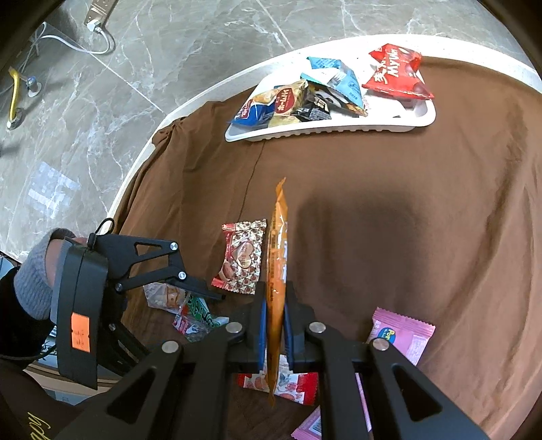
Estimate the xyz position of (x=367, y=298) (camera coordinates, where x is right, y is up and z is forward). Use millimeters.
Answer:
(74, -51, 143)

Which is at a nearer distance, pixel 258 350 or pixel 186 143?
pixel 258 350

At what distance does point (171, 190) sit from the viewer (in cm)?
37.6

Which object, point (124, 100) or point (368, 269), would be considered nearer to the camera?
point (368, 269)

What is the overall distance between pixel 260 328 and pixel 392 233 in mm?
134

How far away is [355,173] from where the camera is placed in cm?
19.0

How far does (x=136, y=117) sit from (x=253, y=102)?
0.471 m

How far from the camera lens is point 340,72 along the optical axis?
16.5cm

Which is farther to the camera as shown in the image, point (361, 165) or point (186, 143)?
point (186, 143)

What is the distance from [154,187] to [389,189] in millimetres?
487

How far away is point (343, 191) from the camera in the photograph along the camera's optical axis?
190 mm

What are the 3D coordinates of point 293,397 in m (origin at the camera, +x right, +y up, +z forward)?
(0.018, -0.131, 0.127)

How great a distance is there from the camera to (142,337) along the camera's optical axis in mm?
251

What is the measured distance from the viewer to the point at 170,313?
243 mm

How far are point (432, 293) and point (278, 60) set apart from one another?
432 millimetres

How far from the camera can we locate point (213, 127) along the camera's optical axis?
1.293 feet

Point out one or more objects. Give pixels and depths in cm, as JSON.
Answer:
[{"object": "white tray", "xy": [345, 122], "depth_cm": 18.3}, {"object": "orange packet", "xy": [277, 257], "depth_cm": 9.7}]

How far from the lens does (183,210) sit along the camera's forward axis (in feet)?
1.026
